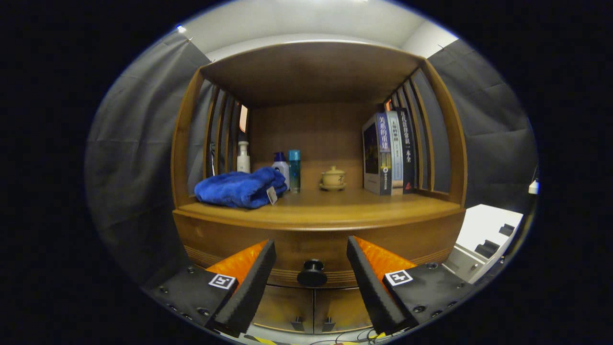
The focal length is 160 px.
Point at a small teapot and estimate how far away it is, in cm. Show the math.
Location: (333, 178)
Edge pixels: (321, 178), (344, 178)
Size in the image = 344 − 321 = 23 px
True size ≈ 7.4 cm
Distance = focal length × true size / size in the image = 160 × 7.4 / 23 = 51.5 cm
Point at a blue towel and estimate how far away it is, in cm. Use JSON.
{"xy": [239, 187], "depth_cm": 26.5}
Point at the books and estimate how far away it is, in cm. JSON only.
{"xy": [390, 153], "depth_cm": 37.1}
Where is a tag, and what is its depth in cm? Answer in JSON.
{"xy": [272, 195], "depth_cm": 33.9}
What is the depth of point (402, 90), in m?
0.363
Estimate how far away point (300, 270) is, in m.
0.205
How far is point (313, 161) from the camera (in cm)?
58.1
